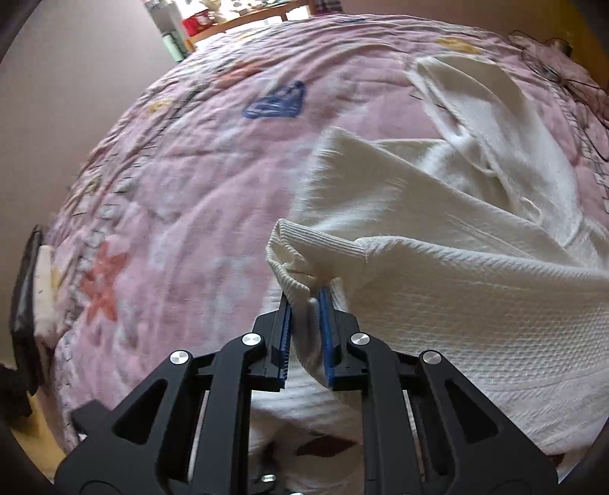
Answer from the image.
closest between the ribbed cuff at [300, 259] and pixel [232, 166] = The ribbed cuff at [300, 259]
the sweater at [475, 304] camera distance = 0.12 m
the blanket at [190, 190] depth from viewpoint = 0.28 m
